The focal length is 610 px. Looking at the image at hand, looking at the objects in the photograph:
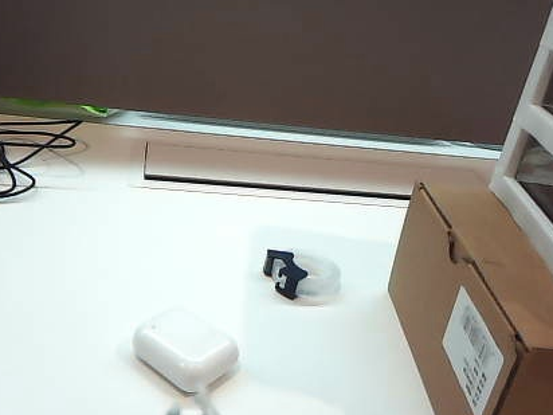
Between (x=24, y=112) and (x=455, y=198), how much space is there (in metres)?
0.48

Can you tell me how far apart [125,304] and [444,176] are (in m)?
0.42

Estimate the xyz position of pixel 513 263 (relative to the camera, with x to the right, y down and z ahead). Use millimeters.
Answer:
(128, 30, 338)

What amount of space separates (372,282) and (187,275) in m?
0.14

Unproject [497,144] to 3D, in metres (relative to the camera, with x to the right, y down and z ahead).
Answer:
(0.262, -0.075, 0.737)

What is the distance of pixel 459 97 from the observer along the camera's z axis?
0.70 meters

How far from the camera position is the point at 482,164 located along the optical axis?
29.44 inches

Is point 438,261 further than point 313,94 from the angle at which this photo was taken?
No

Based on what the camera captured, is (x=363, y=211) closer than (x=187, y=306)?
No

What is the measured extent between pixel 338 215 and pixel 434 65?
0.779 ft

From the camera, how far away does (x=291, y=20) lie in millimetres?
641

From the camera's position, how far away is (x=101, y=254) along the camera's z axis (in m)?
0.44

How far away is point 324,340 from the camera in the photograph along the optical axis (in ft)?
1.30

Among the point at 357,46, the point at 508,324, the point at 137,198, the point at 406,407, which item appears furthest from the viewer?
the point at 357,46

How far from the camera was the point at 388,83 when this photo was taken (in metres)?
0.69

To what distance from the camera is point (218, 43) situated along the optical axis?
645 mm

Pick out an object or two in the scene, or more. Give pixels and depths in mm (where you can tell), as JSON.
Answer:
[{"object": "small white oval case", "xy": [185, 349], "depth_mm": 333}, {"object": "clear ring", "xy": [298, 271]}]

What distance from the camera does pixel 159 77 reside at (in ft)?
2.15
